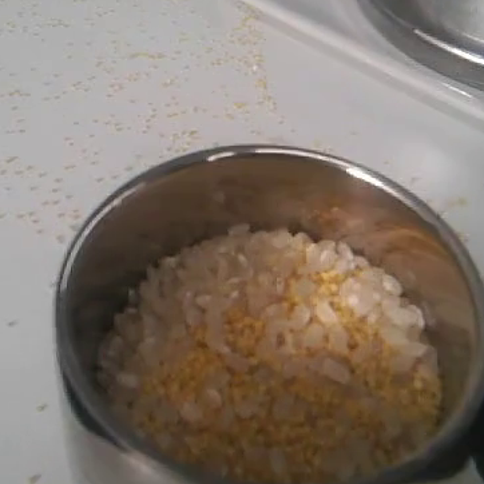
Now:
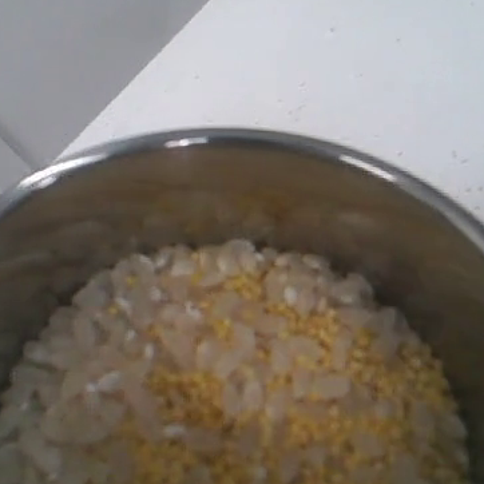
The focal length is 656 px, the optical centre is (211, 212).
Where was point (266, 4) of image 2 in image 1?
out of view
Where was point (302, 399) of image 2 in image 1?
moved
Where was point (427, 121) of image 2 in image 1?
out of view
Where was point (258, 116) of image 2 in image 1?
out of view
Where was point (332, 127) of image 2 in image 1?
out of view
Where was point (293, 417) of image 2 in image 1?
moved
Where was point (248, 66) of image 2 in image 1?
out of view
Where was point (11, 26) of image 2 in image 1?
out of view
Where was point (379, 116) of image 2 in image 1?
out of view
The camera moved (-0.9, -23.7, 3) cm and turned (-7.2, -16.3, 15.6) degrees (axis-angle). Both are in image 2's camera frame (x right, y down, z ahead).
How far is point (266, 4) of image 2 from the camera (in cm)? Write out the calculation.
Match in image 1: out of view, so can't triangulate
Depth ≈ 45.0 cm
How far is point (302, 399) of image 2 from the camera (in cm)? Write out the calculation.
Match in image 1: it moved, so can't triangulate
Depth ≈ 9.0 cm
